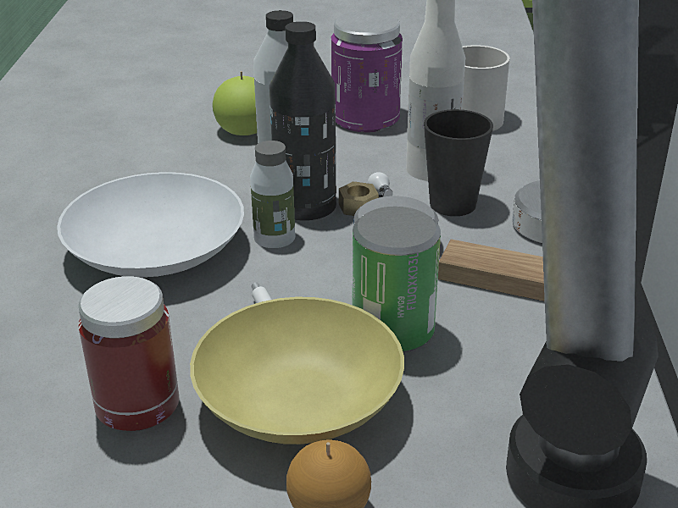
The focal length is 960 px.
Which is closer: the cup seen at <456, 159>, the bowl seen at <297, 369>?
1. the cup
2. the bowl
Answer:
2. the bowl
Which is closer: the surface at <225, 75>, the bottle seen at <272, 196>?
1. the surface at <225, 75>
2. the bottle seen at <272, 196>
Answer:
2. the bottle seen at <272, 196>
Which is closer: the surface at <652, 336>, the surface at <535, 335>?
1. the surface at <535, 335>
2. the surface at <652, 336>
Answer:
2. the surface at <652, 336>
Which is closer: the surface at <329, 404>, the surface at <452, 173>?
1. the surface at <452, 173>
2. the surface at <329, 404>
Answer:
2. the surface at <329, 404>
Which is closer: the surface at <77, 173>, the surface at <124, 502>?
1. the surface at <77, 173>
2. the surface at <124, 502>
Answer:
2. the surface at <124, 502>
